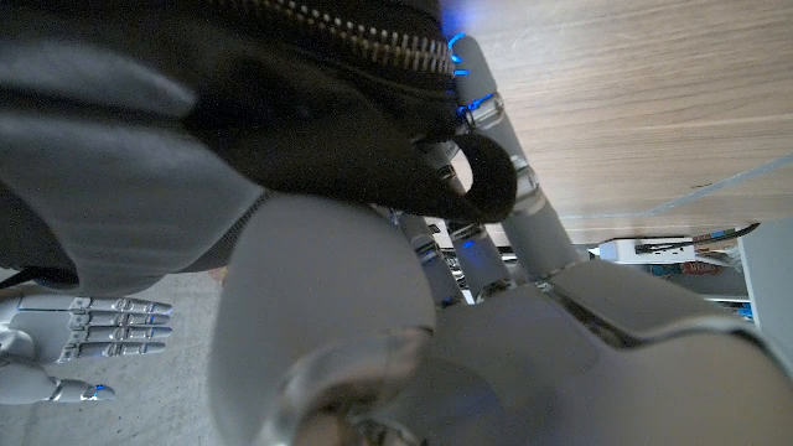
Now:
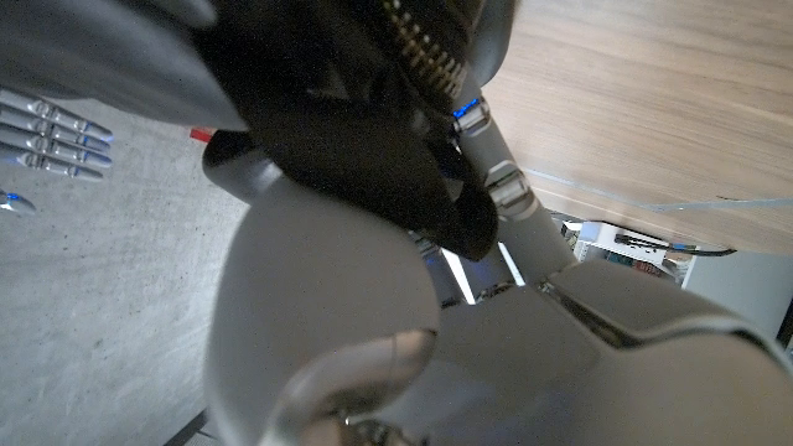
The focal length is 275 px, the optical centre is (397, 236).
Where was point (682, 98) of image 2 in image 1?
[597, 137]
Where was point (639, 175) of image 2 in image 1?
[613, 193]
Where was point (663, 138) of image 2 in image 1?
[607, 163]
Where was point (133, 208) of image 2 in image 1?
[177, 370]
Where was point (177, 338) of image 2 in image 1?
out of view
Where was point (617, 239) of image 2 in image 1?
[638, 250]
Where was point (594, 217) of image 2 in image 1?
[607, 237]
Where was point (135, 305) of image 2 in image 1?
out of view
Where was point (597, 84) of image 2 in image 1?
[531, 148]
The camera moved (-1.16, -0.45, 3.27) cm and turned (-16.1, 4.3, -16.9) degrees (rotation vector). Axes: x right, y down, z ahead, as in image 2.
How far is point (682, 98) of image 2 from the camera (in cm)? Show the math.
Match in image 1: (597, 137)
Lens distortion: small, but non-square pixels can throw off triangulation
Estimated depth ~ 16.1 cm
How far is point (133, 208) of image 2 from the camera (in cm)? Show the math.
Match in image 1: (177, 370)
Lens distortion: small, but non-square pixels can throw off triangulation
Estimated depth ~ 95.7 cm
